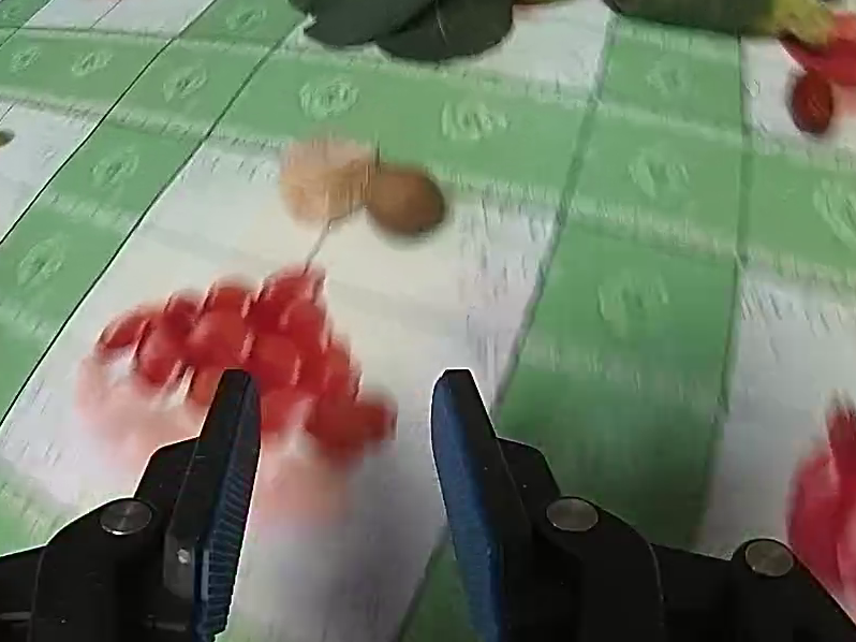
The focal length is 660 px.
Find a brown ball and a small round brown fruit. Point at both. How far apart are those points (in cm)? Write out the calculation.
Brown ball: pixel (403, 200), depth: about 19.3 cm
Small round brown fruit: pixel (809, 93), depth: about 19.2 cm
Difference in the image plane: about 15.7 cm
Depth difference = 19.3 - 19.2 = 0.1 cm
Total distance = sqrt(difference in the image plane^2 + depth difference^2) = sqrt(15.7^2 + 0.1^2) = 15.7 cm
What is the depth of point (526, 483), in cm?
8.6
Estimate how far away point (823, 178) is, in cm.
18.4
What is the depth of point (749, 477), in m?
0.13
